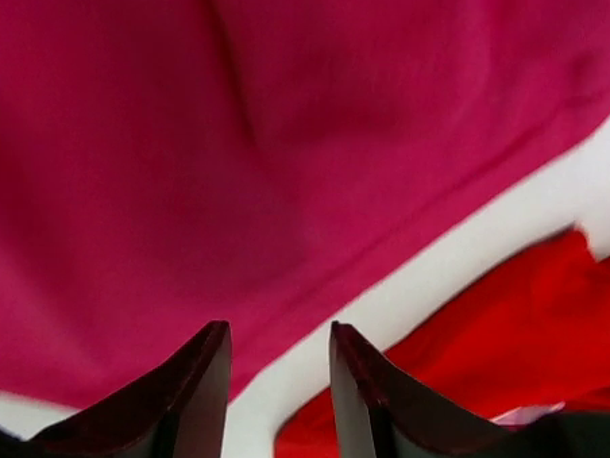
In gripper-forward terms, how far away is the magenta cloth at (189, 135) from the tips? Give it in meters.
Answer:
Approximately 0.022 meters.
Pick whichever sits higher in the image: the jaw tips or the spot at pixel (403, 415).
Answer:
The jaw tips are higher in the image.
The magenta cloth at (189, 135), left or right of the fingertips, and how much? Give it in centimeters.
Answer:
It's 2.1 centimeters to the left.
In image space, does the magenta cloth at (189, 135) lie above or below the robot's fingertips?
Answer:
The magenta cloth at (189, 135) appears above the robot's fingertips in the picture.
